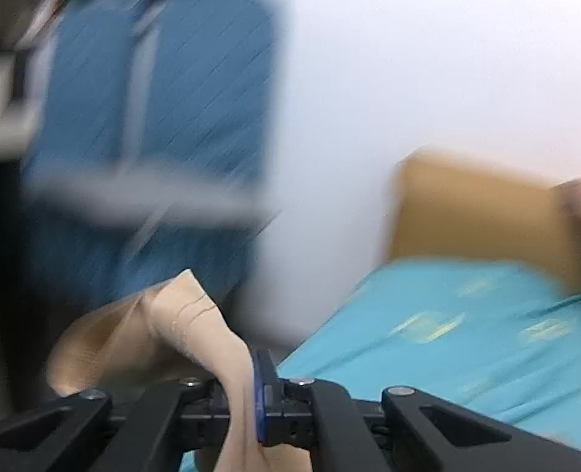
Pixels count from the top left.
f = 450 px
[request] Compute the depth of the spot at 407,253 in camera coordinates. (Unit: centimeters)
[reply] 82.6 cm
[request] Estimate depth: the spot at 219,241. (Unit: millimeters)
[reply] 932 mm
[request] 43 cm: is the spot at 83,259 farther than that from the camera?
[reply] yep
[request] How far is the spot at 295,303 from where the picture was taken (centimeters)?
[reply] 110.0 cm
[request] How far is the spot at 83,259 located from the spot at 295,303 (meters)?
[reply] 0.531 m
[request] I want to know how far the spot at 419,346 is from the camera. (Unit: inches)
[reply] 16.3 in
